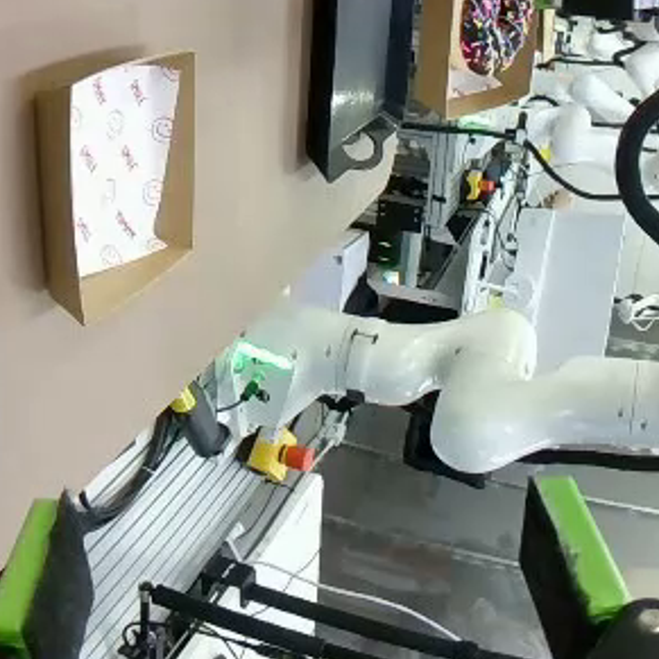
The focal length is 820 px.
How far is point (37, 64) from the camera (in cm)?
43.4
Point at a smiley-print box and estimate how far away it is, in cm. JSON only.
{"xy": [87, 295], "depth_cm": 49.6}
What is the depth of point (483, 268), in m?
2.812
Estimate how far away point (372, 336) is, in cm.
109.8
